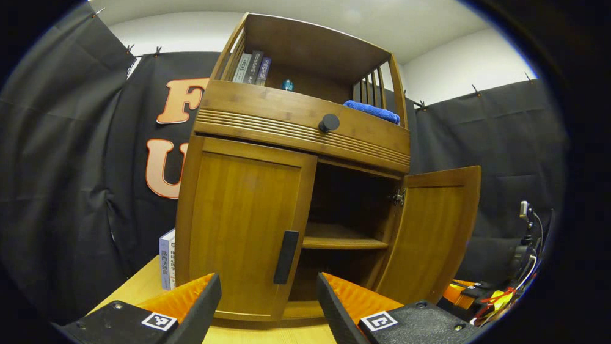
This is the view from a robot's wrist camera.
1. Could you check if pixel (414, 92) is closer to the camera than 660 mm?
No.
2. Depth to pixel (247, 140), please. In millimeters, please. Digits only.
392
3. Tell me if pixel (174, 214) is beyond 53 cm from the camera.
Yes.
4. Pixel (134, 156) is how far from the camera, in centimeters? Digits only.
72.3
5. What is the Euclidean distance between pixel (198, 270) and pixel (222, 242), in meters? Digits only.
0.104
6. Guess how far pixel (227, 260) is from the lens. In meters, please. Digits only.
0.361
